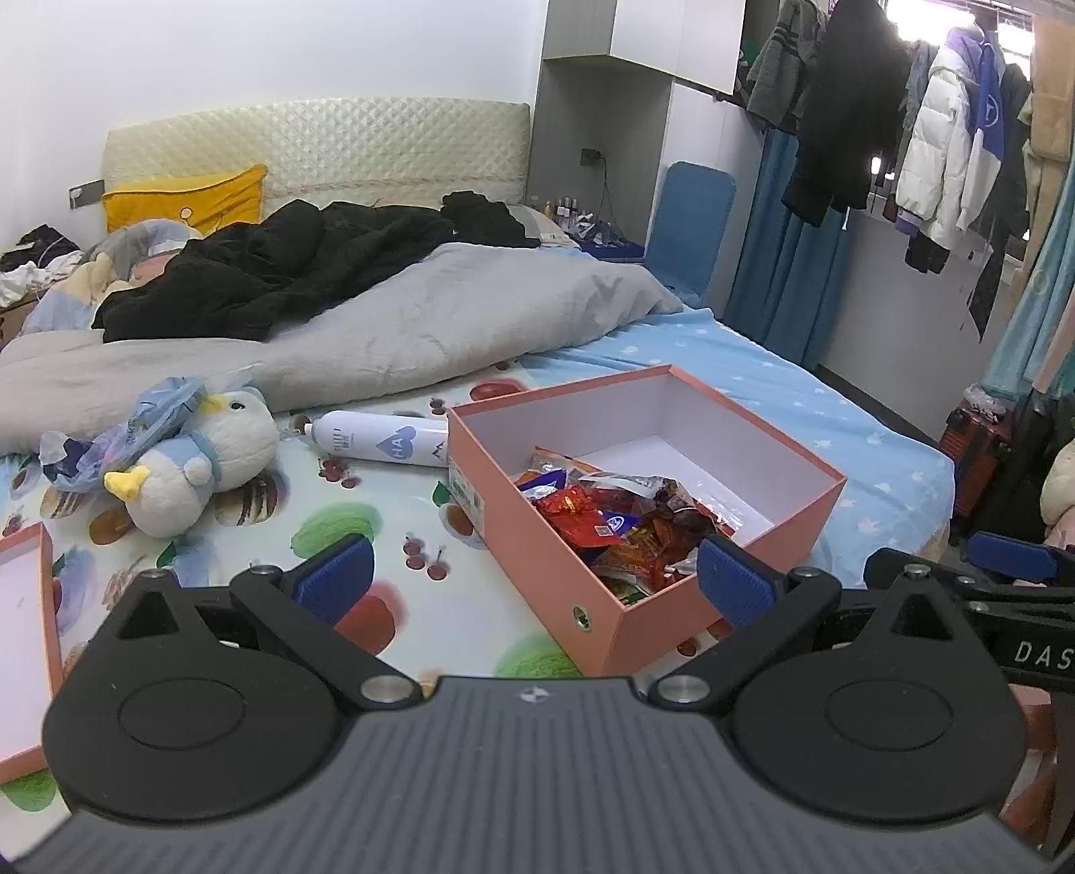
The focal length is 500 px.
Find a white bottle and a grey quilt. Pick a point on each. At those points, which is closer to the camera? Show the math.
White bottle: at (383, 441), depth ~ 60.0 cm
Grey quilt: at (404, 323), depth ~ 81.1 cm
Comparison: 60.0 < 81.1
Answer: white bottle
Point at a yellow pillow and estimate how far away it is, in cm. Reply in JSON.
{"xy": [189, 199], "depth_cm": 133.4}
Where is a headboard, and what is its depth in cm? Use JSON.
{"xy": [316, 145], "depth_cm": 159.9}
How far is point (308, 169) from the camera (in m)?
1.626
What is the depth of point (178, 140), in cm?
128.9
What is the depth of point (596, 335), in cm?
100.4
